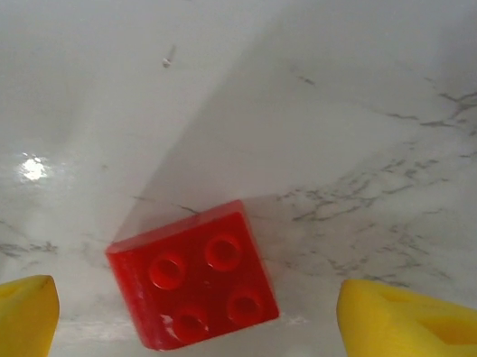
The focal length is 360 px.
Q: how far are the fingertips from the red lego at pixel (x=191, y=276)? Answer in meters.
0.006 meters
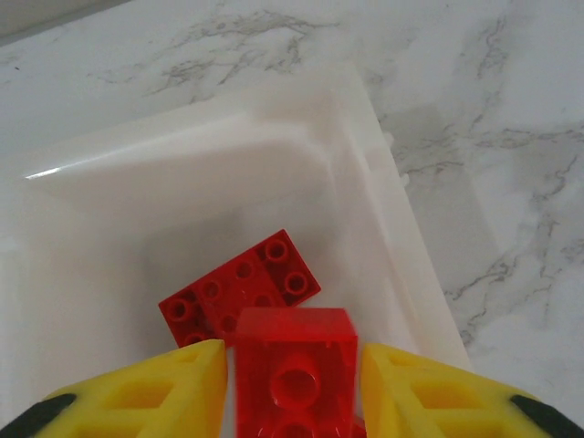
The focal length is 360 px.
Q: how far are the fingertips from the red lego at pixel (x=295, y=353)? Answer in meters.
0.008 meters
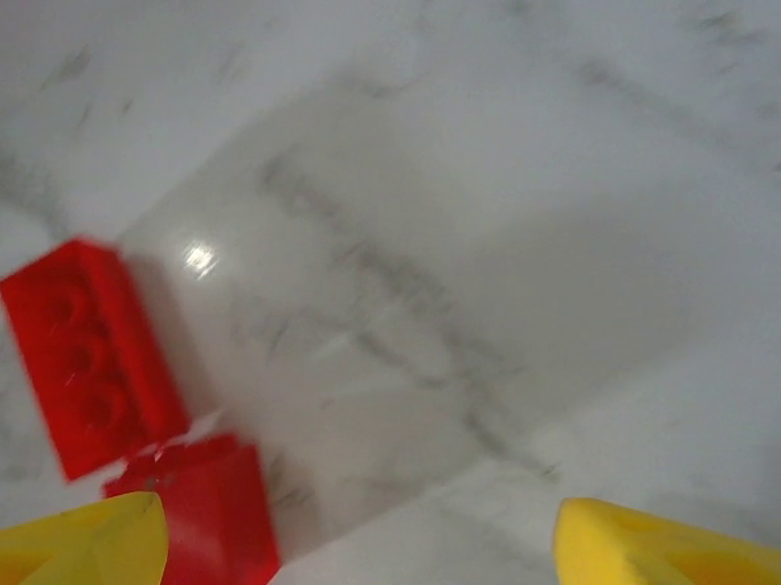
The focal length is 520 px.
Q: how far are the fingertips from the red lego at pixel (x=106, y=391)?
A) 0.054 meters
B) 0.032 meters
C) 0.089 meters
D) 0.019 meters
C
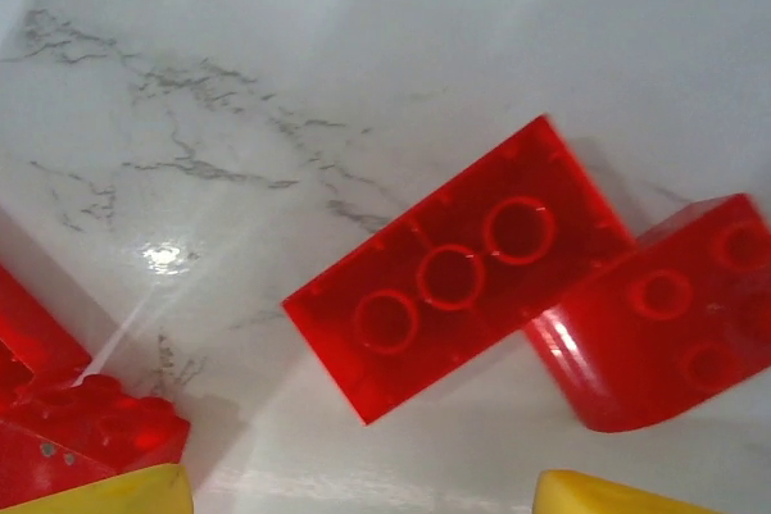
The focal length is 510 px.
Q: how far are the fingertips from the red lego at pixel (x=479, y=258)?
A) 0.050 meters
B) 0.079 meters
A
